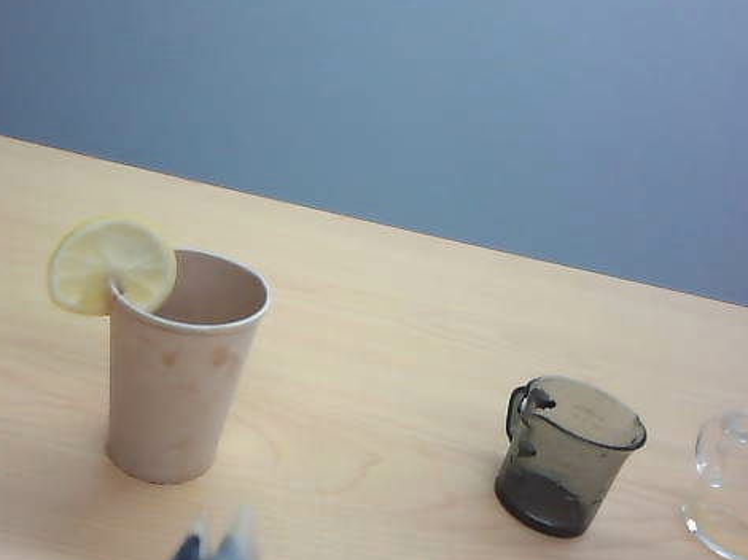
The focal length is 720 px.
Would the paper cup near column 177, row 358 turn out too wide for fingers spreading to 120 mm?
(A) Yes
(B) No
B
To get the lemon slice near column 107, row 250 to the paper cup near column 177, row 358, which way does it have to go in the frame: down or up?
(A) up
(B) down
B
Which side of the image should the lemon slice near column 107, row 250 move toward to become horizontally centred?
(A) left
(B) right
B
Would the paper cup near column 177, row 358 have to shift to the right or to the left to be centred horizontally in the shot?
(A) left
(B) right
B
